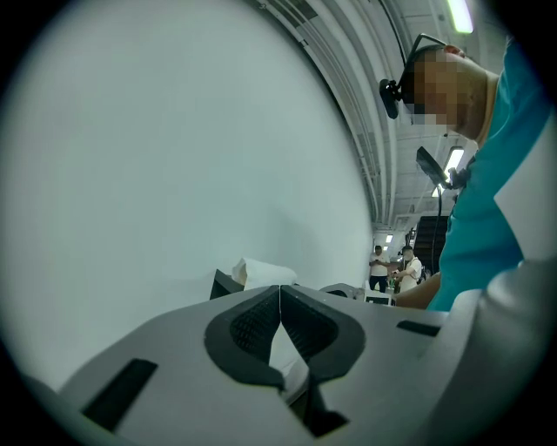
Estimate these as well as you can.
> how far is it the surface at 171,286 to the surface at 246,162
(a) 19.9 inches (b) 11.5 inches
b
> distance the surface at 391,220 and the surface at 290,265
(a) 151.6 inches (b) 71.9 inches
a
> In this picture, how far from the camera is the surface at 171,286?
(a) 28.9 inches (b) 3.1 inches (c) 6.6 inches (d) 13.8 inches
c
